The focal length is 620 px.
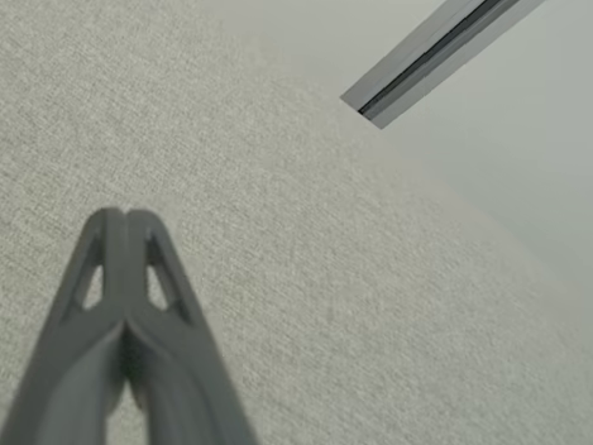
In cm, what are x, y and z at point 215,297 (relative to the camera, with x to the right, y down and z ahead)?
(-2.7, 2.5, 21.3)

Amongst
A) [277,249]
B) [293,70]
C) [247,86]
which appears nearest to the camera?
[277,249]

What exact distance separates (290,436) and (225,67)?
203 mm

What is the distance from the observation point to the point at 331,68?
2.470 feet

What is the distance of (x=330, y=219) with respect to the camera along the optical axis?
304 millimetres

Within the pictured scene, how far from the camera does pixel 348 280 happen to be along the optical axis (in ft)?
0.922

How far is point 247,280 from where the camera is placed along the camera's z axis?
0.231m

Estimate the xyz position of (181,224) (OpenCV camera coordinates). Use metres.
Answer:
(-0.041, 0.001, 0.223)

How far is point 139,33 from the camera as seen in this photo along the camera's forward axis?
29.2 cm

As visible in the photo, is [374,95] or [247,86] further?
[374,95]

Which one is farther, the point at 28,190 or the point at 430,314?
the point at 430,314

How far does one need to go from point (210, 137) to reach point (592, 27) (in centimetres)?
59.1

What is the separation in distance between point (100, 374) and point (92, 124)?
0.166m

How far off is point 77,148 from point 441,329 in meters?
0.190

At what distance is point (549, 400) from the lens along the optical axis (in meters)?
0.345

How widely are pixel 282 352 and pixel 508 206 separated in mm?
706

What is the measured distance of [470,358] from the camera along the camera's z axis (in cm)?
31.3

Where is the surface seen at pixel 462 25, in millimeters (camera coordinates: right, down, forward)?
(180, -221, 741)

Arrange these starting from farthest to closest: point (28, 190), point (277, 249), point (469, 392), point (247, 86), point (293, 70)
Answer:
1. point (293, 70)
2. point (247, 86)
3. point (469, 392)
4. point (277, 249)
5. point (28, 190)

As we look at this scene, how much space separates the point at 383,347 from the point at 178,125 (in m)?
0.123

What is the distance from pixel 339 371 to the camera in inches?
9.42

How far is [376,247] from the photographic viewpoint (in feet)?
1.041

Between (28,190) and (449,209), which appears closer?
(28,190)
